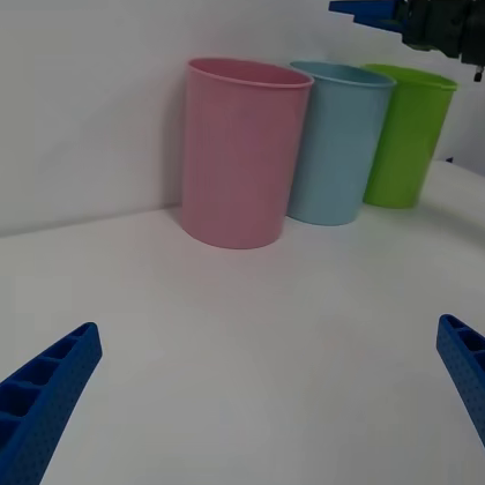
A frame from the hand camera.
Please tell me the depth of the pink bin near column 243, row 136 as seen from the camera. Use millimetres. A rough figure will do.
486 millimetres

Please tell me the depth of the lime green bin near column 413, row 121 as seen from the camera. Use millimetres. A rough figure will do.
655 millimetres

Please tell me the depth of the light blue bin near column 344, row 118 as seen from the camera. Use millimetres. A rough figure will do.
567 millimetres

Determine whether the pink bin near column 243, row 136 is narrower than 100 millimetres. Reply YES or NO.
NO

